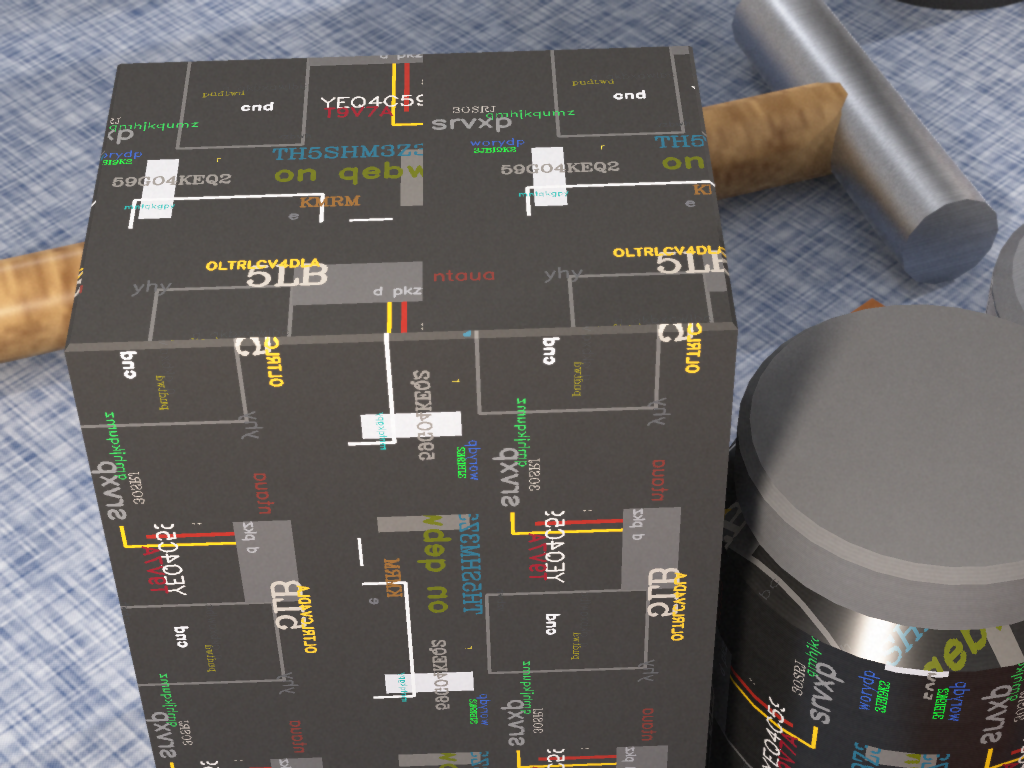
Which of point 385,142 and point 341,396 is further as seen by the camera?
point 385,142

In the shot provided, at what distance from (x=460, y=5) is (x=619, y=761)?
333mm

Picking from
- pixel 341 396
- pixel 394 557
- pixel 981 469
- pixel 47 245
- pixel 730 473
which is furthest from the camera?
pixel 47 245

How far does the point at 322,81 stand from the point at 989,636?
5.54 inches

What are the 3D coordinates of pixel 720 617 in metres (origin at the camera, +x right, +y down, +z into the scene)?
(0.037, 0.042, 0.374)

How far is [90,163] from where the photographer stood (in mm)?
586

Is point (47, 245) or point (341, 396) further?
point (47, 245)

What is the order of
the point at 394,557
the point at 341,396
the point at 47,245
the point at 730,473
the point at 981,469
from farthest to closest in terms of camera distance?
the point at 47,245, the point at 730,473, the point at 981,469, the point at 394,557, the point at 341,396

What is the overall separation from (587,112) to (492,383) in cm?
5.5

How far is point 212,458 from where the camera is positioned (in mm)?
309

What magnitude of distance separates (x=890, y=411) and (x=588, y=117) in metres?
0.07

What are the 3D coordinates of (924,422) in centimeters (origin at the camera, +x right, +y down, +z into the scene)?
(7.0, 0.7, 35.5)

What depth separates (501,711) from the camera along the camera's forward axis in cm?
35.2

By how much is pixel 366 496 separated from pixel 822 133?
27.5 centimetres

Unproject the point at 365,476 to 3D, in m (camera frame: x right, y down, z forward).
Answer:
(-0.022, 0.014, 0.313)

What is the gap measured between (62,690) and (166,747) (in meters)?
0.10

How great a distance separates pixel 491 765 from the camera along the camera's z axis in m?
0.36

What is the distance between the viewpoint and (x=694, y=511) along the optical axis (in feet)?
1.05

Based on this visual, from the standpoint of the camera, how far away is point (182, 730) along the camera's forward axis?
353 mm

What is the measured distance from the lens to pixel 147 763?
436 millimetres

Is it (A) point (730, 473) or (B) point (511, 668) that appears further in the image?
(A) point (730, 473)

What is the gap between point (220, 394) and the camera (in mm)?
301

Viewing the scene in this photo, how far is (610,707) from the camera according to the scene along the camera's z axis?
35.2 centimetres
